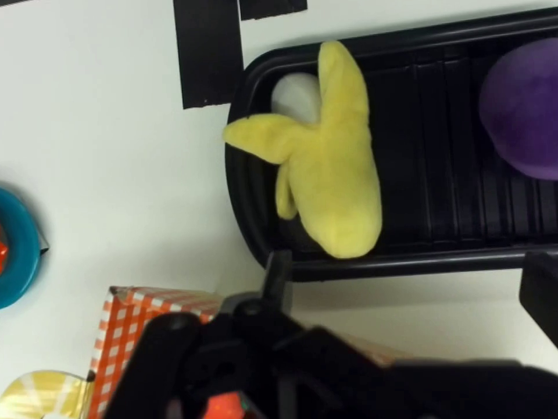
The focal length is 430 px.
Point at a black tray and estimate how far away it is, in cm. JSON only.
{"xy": [430, 265], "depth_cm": 26.6}
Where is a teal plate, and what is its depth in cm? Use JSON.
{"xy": [24, 250], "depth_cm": 33.1}
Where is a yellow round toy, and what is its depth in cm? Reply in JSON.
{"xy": [42, 398], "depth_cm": 22.0}
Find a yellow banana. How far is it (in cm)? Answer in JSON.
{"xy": [337, 186], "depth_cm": 23.5}
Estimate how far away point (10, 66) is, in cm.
34.1
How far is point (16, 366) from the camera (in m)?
0.345
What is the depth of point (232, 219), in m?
0.313
